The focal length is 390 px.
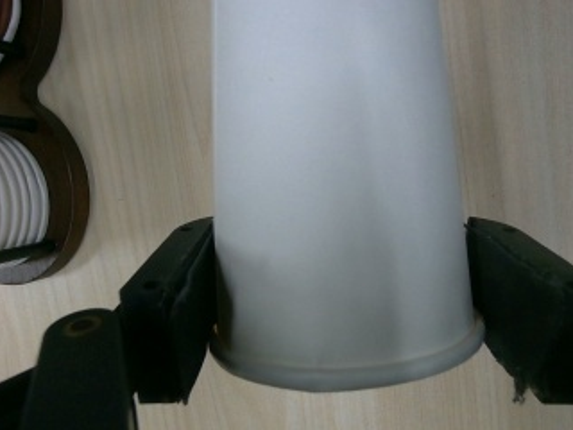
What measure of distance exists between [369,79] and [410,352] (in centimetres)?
5.0

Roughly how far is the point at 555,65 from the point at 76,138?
231 millimetres

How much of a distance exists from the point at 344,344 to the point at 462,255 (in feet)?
0.10

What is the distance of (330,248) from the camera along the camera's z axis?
68 millimetres

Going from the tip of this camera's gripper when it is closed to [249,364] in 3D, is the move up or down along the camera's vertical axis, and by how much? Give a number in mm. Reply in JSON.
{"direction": "down", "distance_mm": 21}

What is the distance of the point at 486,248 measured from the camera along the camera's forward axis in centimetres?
7.8

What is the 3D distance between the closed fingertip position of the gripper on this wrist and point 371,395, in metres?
0.10

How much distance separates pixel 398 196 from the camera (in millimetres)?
69

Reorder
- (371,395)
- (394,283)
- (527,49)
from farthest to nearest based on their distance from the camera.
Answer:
(371,395), (527,49), (394,283)

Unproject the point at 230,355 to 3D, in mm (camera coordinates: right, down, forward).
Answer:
(-11, 28, 77)

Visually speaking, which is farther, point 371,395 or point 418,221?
point 371,395

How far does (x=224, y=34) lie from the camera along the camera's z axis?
0.262 ft

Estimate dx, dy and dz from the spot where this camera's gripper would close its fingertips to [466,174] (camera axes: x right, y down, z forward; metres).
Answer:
(0.057, -0.024, 0.043)

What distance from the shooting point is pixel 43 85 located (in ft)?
0.73

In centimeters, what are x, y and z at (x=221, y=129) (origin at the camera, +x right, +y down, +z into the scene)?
(-1.3, -1.7, 8.1)

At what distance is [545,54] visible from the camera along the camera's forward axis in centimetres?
14.1

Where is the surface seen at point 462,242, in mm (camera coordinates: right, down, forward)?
(36, 6, 77)

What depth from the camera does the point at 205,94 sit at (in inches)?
7.49

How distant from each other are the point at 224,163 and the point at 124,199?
0.15 m

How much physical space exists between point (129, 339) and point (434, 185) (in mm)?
61

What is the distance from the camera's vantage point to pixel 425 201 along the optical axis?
2.78 inches

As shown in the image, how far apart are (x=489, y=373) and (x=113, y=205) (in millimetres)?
202

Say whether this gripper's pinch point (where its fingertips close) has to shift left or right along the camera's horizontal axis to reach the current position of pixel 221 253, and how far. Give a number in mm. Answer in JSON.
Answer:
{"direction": "left", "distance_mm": 30}

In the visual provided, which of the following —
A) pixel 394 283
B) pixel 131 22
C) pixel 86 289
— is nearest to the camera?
pixel 394 283

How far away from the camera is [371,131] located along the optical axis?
0.227ft

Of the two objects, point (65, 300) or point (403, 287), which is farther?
point (65, 300)

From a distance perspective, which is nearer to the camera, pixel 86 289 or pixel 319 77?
pixel 319 77
